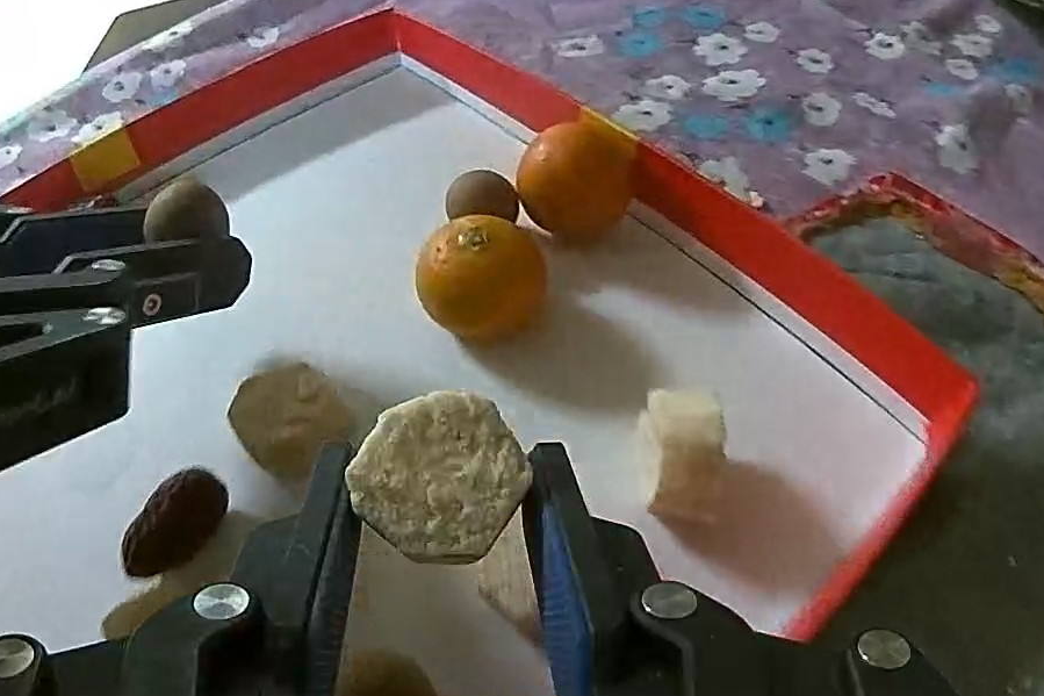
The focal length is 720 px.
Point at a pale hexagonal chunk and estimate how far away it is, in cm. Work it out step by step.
Location: (438, 490)
Edges: (392, 546), (492, 400)
Size in the image = √((492 − 392)² + (546 − 400)²) = 177 px
Actual size ≈ 2.6 cm
Depth = focal length × actual size / size in the image = 720 × 2.6 / 177 = 10.6 cm
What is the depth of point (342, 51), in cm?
28.7
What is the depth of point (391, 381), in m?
0.188
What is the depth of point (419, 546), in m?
0.098
